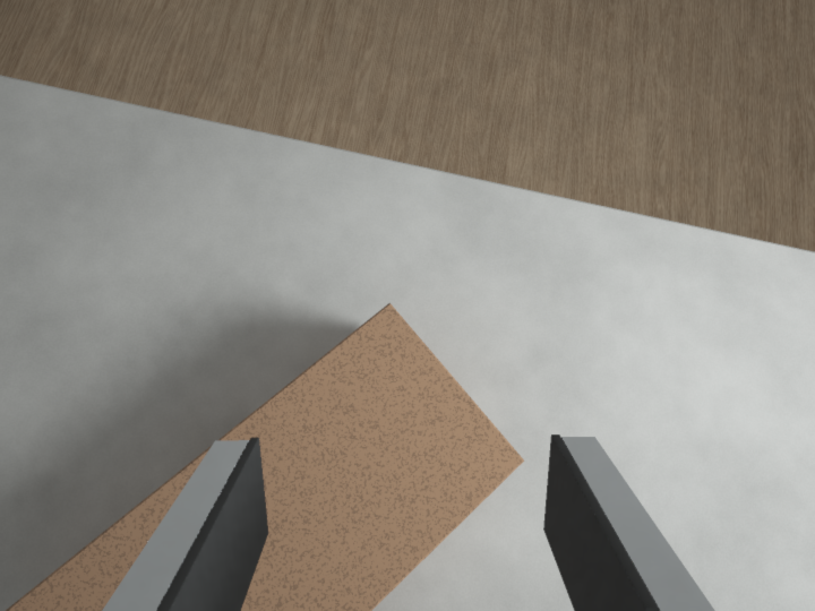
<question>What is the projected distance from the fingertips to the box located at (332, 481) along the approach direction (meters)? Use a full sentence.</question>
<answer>Along where the gripper points, the separation between its tips and the box located at (332, 481) is 0.08 meters.</answer>
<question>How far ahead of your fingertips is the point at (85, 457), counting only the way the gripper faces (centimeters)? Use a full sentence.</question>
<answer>To be level with the point at (85, 457), the gripper must still advance 13 centimeters.</answer>
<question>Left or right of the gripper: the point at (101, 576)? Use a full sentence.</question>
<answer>The side of the gripper that the point at (101, 576) is on is the left.</answer>
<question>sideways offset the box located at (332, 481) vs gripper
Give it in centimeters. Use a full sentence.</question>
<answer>Taken left-right from the claw, the box located at (332, 481) is located 3 centimeters left.</answer>
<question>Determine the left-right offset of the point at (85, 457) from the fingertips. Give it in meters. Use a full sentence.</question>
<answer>Compared with the fingertips, the point at (85, 457) sits off to the side by 0.15 meters left.</answer>
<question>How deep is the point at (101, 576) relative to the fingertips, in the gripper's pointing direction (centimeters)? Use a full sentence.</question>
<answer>The remaining forward travel before the fingers are even with the point at (101, 576) is 6 centimeters.</answer>
